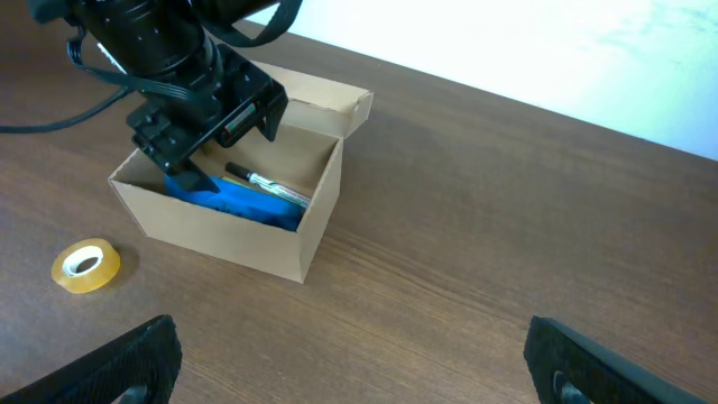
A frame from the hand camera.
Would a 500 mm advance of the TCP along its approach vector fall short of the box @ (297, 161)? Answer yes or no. no
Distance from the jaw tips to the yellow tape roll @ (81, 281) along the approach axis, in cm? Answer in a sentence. The forward distance from the fingertips along the gripper's axis to the yellow tape roll @ (81, 281) is 22.3 cm.
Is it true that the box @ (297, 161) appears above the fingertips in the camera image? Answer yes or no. Yes.
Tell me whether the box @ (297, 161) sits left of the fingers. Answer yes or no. yes
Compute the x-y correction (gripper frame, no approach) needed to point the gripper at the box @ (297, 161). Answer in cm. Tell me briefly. The gripper should go 7.4 cm left and 7.1 cm down.
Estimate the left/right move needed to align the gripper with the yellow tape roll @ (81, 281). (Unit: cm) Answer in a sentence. To line the gripper up with the yellow tape roll @ (81, 281), it needs to move 27.9 cm left.
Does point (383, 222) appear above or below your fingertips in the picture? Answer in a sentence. Point (383, 222) appears above the fingertips in the picture.
